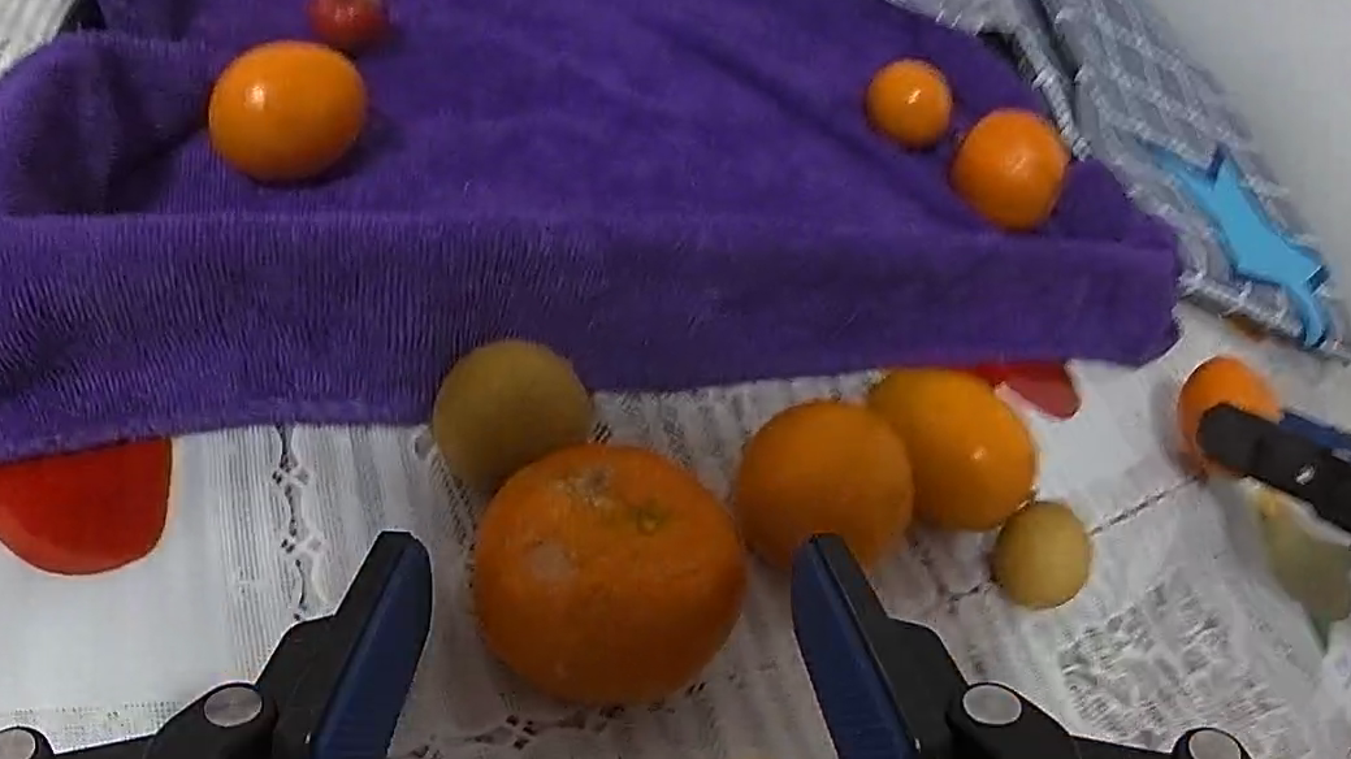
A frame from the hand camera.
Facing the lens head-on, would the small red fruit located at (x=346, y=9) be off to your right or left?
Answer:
Right
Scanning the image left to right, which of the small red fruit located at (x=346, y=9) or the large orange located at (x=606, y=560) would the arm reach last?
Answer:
The large orange
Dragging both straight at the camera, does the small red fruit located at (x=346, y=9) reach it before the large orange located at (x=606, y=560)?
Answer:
No
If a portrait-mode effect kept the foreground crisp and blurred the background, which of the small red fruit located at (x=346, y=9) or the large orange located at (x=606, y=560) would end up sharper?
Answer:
The large orange
